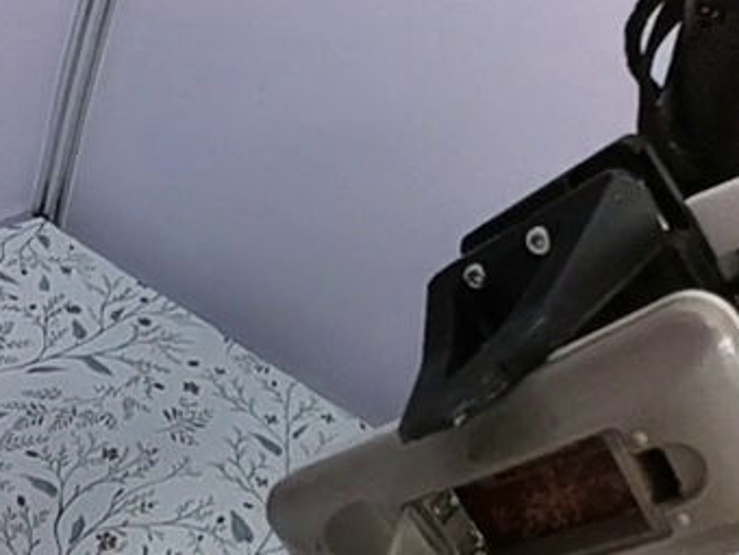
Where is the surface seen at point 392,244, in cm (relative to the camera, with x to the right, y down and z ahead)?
(2.3, -3.2, 73.5)

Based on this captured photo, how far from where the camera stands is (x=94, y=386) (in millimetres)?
613

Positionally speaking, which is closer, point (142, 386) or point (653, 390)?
point (653, 390)

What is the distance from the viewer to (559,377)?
132 mm

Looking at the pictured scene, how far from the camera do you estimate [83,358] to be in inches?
25.18

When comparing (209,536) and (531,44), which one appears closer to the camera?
(209,536)

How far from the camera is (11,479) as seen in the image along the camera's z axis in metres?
0.484

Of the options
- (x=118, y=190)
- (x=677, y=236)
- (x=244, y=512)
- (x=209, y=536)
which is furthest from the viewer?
(x=118, y=190)

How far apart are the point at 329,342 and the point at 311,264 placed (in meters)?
0.087

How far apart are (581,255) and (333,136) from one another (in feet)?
1.948

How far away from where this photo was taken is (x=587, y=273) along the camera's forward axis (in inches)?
6.04

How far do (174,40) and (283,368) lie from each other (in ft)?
1.257

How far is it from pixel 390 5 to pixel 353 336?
1.109ft

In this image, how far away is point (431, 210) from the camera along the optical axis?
0.712m

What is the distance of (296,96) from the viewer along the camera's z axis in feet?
2.395

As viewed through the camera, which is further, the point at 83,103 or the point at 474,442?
the point at 83,103

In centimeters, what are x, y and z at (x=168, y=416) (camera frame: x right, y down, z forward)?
(-17.4, 12.1, 62.1)

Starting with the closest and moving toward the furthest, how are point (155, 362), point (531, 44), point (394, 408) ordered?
point (531, 44) → point (155, 362) → point (394, 408)

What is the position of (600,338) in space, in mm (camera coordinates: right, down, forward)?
(42, 11, 130)

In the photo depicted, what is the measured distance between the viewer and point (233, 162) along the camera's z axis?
0.775m

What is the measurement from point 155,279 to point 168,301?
3.34 inches

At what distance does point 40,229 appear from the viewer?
80.4 cm

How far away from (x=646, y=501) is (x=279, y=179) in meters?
0.670
